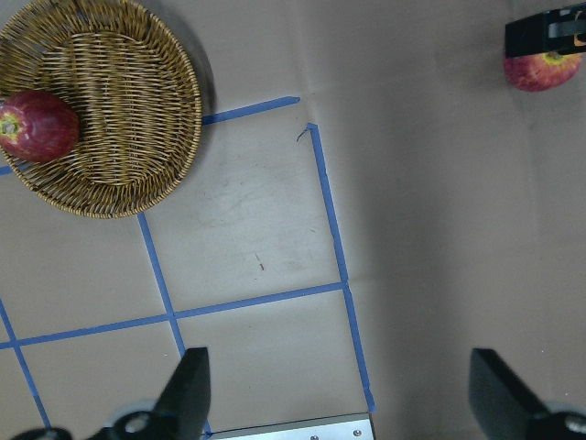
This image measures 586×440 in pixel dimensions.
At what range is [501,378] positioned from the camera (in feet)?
0.397

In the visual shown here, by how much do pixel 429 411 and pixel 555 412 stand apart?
1.765ft

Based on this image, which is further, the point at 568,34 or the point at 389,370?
the point at 389,370

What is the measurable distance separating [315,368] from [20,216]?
1.432ft

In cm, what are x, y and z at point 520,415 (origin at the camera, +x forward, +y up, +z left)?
(10.7, -4.9, -5.5)

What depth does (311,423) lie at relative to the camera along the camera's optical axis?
595mm

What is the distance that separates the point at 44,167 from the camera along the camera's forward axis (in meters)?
0.516

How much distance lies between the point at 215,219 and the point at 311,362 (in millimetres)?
233

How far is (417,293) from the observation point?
547mm

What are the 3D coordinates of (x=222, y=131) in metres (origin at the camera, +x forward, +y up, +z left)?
(0.512, 0.106, 0.094)

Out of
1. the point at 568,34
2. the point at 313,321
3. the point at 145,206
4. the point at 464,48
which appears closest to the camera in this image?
the point at 568,34

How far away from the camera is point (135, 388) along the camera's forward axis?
0.611 meters

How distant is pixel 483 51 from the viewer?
18.52 inches

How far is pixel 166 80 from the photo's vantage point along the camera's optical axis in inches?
19.45

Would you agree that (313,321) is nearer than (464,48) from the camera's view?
No

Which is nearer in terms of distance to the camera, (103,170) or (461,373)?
(103,170)

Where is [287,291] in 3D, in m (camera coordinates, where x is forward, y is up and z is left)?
(0.559, -0.094, 0.018)

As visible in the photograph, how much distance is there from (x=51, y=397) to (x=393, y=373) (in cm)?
49.6

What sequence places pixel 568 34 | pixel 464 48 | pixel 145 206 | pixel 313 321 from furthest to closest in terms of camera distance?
pixel 313 321
pixel 145 206
pixel 464 48
pixel 568 34

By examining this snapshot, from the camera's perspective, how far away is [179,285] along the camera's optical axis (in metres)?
0.567

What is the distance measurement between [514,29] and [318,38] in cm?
21.2

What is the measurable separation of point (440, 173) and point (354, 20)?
200mm

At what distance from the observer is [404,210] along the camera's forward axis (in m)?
0.522
